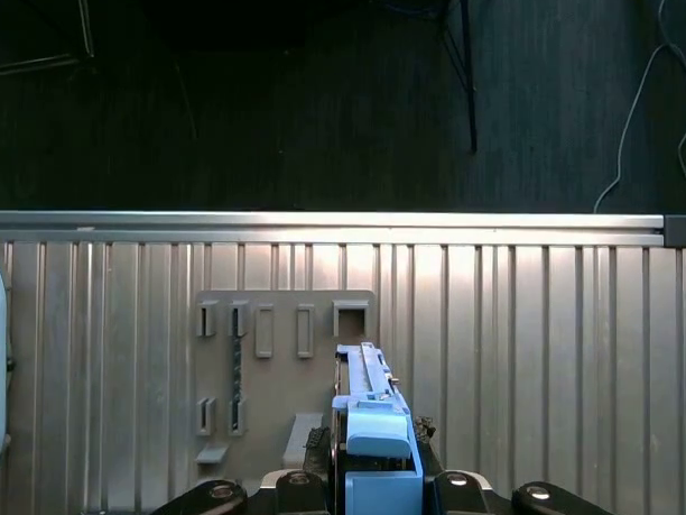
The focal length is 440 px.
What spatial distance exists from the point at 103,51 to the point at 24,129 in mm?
342

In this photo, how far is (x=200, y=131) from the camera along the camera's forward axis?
133.4cm

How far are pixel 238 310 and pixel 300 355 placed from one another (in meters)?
0.086

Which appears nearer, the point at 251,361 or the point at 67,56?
the point at 251,361

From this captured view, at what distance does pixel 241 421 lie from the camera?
48.8 centimetres

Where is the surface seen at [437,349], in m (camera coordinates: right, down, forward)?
(0.111, 0.107, 0.518)

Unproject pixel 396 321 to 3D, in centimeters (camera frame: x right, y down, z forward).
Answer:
(6.2, 7.5, 51.9)

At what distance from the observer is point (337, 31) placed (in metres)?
1.334

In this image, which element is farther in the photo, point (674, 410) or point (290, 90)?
point (290, 90)

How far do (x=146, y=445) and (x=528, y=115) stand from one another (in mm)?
1294

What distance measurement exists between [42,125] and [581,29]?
166.5 cm

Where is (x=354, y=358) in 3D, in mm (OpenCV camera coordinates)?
(6, 50, 219)

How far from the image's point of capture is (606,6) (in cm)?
133.6

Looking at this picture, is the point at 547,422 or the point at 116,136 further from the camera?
the point at 116,136

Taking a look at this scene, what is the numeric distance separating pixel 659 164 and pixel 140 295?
57.55 inches

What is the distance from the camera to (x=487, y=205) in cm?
130.7

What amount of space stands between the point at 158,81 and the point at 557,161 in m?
1.226

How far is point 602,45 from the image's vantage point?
52.34 inches

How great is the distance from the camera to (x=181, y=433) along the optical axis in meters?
0.514

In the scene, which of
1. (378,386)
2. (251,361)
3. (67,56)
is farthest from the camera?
(67,56)

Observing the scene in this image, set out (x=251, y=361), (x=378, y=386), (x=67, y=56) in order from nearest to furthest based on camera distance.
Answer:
(x=378, y=386) < (x=251, y=361) < (x=67, y=56)

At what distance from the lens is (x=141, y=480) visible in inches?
20.16

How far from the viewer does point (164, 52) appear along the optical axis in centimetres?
134.6
